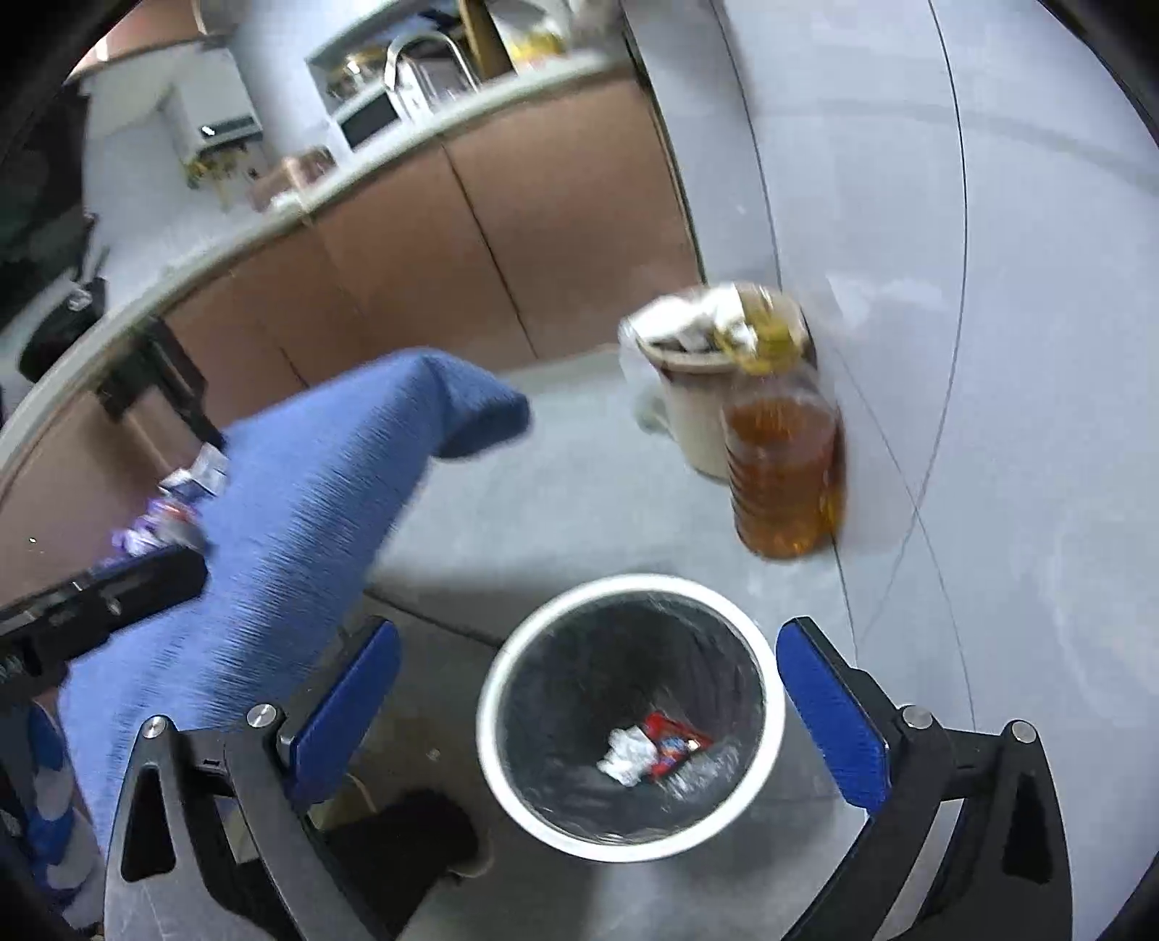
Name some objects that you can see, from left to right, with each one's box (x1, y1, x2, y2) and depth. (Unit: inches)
blue cloth: [59, 350, 530, 848]; 11.5 in
brown cabinet: [167, 273, 306, 429]; 28.8 in
brown cabinet: [232, 227, 376, 385]; 32.6 in
brown cabinet: [316, 146, 534, 370]; 35.9 in
brown cabinet: [446, 77, 700, 359]; 31.8 in
white trash can: [477, 575, 785, 862]; 17.1 in
crumpled white tissue: [597, 727, 658, 787]; 16.7 in
red candy wrapper: [640, 712, 712, 780]; 17.3 in
beige trash bin: [640, 342, 736, 480]; 24.6 in
plastic oil bottle: [716, 285, 844, 559]; 20.7 in

